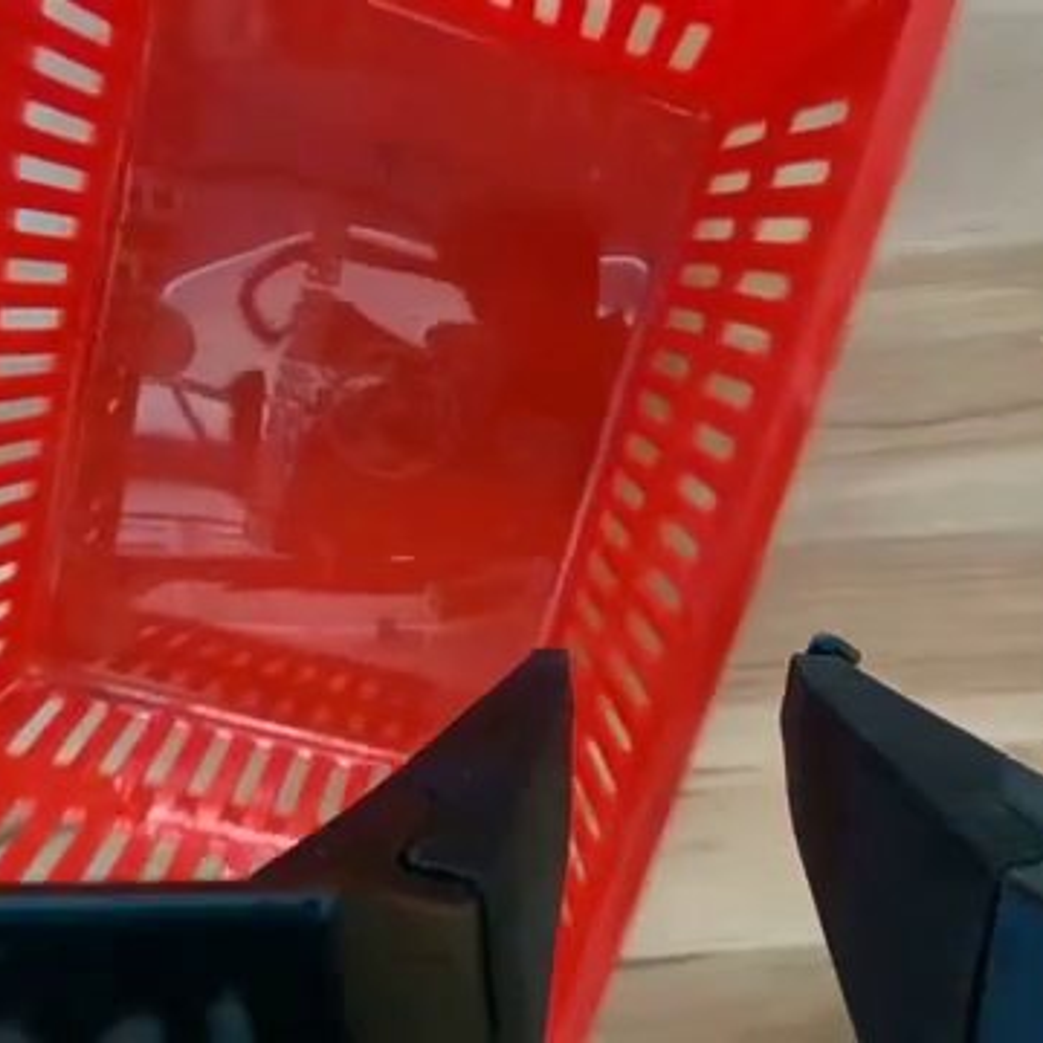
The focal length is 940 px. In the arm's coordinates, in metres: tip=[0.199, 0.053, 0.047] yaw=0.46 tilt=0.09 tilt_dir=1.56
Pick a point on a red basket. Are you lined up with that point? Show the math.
Red basket: at (276, 331)
Going straight down, the gripper lands at: (675, 666)
Error right in the picture ≈ -0.061 m
Error up in the picture ≈ 0.036 m
Picture right, in the arm's axes = (cos(yaw), sin(yaw)) = (cos(0.46), sin(0.46)) = (0.896, 0.444)
Picture up, in the arm's axes = (-sin(yaw), cos(yaw)) = (-0.444, 0.896)
Move = error right * picture right + error up * picture up = -0.061 * (0.896, 0.444) + 0.036 * (-0.444, 0.896) = (-0.071, 0.005) m
Target = tip + move = (0.199, 0.053) + (-0.071, 0.005) = (0.128, 0.058) m
Distance to move = sqrt((-0.071)^2 + 0.005^2) = 0.071 m
Lined up (within 0.02 m)? 0.071 >= 0.02, so no
